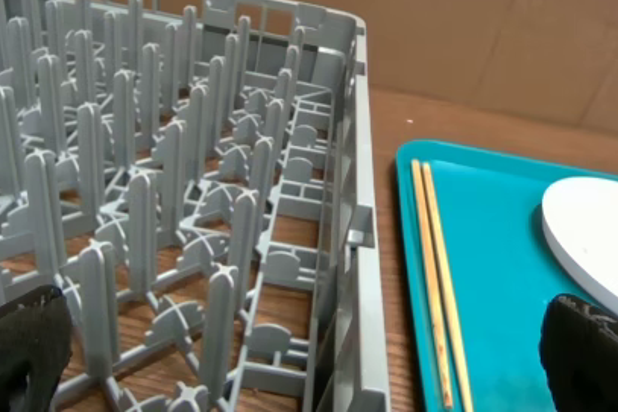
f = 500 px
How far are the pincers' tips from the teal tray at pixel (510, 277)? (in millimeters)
309 mm
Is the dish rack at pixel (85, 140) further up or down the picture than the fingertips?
up
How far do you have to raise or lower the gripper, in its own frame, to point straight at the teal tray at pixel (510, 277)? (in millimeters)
176 mm down
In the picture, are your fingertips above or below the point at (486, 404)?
above
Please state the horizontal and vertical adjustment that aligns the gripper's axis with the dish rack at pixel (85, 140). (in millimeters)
130 mm to the left, then 56 mm down
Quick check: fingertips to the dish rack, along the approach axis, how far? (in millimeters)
188 mm
